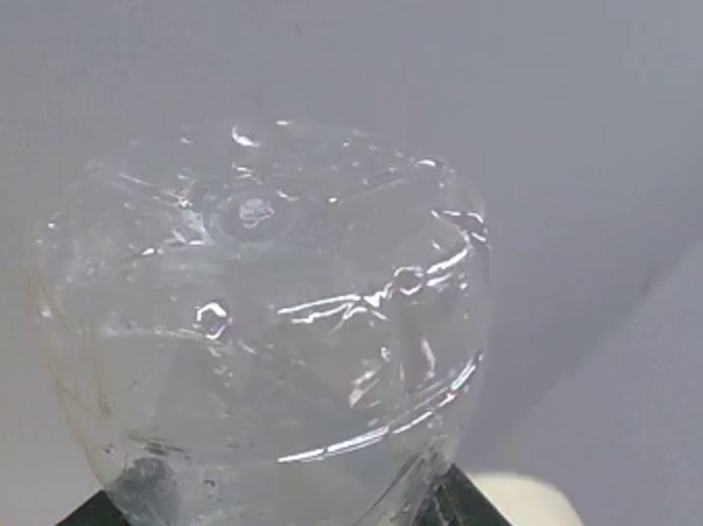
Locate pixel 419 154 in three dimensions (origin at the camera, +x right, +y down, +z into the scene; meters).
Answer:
(0.043, -0.067, 0.578)

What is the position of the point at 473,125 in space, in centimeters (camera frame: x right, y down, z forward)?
(7.8, -8.7, 59.0)

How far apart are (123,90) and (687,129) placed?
494mm

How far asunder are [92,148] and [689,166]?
54.3cm

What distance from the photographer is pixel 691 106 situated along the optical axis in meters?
0.723

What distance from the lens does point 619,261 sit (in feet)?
2.803

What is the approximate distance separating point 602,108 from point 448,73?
16.5 centimetres

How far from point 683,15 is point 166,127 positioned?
37.1cm

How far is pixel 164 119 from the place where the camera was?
1.489ft

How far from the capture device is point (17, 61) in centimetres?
39.1

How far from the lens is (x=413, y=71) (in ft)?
1.725

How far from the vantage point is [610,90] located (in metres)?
0.644

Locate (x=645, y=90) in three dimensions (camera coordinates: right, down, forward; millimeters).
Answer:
(211, -123, 667)

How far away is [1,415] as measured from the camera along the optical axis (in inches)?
21.13

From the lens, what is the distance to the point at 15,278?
0.472m

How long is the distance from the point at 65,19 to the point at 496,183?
1.139ft

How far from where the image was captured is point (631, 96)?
66.3 cm

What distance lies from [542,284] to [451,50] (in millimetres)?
330
